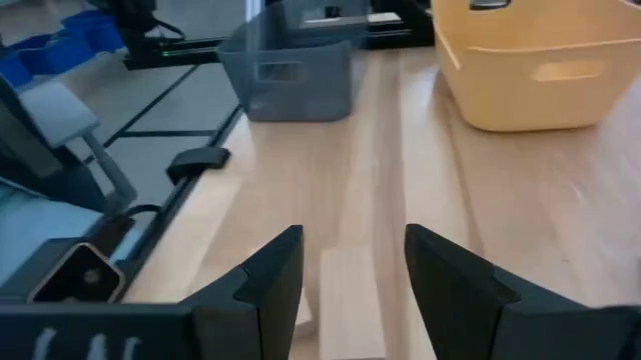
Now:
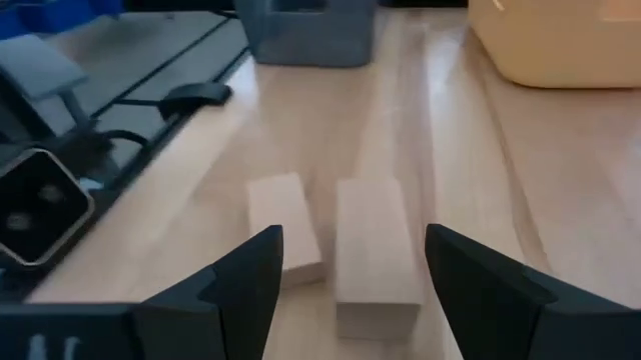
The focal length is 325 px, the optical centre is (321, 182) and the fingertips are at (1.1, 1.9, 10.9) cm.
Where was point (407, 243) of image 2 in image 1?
[376, 304]
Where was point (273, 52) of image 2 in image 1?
[265, 112]
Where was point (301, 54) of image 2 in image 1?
[289, 112]
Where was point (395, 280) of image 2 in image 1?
[365, 337]
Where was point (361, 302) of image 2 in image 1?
[339, 358]
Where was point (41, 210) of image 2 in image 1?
[85, 292]
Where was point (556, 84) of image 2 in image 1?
[510, 128]
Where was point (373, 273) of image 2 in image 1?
[349, 331]
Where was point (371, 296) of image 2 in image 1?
[347, 353]
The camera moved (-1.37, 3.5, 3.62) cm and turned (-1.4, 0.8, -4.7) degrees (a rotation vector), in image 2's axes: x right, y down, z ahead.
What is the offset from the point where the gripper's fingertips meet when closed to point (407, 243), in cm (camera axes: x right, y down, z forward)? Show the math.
Match in image 1: (376, 304)
Lens distortion: small
Corrected for the turn = (376, 304) rotated by (1.4, -0.8, 4.7) degrees = (361, 299)
Shift in y = 299 − 243 = 56 px
Pixels from centre = 299 − 182 = 117 px
Depth = (focal length × move down − pixels from centre × move ahead) ÷ shift = (325 × 3.5 − 117 × 3.62) ÷ 56 = (1137.5 − 423.54) ÷ 56 = 713.96 ÷ 56 = 12.7 cm
Right of the camera = (x − centre x) × depth ÷ focal length = (407 − 321) × 12.7 ÷ 325 = 3.4 cm
Down from the camera = (y − centre y) × depth ÷ focal length = (243 − 182) × 12.7 ÷ 325 = 2.4 cm
Offset = (right, down, depth) − fingertips = (3.4, 2.4, 12.7) − (1.1, 1.9, 10.9) = (2.3, 0.5, 1.8) cm
Would the fingertips close on that exact spot? no
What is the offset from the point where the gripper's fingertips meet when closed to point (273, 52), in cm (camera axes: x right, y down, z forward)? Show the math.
Match in image 1: (265, 112)
Lens distortion: small
Corrected for the turn = (265, 112) rotated by (1.4, -0.8, 4.7) degrees = (266, 99)
Shift in y = 99 − 52 = 47 px
Pixels from centre = 99 − 182 = -83 px
Depth = (focal length × move down − pixels from centre × move ahead) ÷ shift = (325 × 3.5 − (-83) × 3.62) ÷ 47 = (1137.5 − (-300.46)) ÷ 47 = 1437.96 ÷ 47 = 30.6 cm
Right of the camera = (x − centre x) × depth ÷ focal length = (273 − 321) × 30.6 ÷ 325 = -4.5 cm
Down from the camera = (y − centre y) × depth ÷ focal length = (52 − 182) × 30.6 ÷ 325 = -12.2 cm
Offset = (right, down, depth) − fingertips = (-4.5, -12.2, 30.6) − (1.1, 1.9, 10.9) = (-5.6, -14.1, 19.7) cm
Would the fingertips close on that exact spot? no
